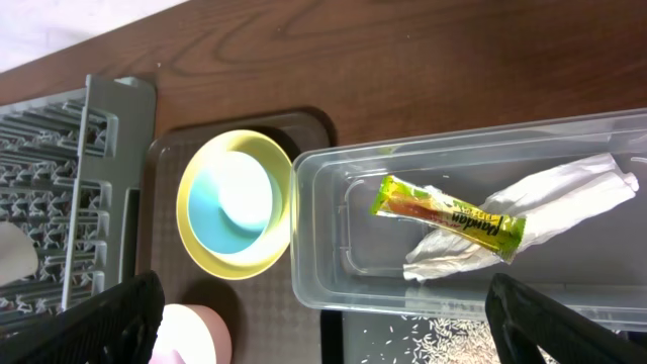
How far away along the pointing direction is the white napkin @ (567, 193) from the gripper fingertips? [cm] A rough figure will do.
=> 17cm.
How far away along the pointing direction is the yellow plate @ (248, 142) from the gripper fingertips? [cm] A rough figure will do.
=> 33cm.
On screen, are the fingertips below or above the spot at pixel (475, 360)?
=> Above.
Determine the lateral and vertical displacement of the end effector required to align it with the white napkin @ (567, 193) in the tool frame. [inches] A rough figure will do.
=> 8in right and 2in down.
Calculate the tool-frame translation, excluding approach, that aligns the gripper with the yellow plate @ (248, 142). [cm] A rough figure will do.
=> 9cm left and 6cm down.
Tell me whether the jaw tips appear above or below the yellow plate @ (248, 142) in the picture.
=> Below.
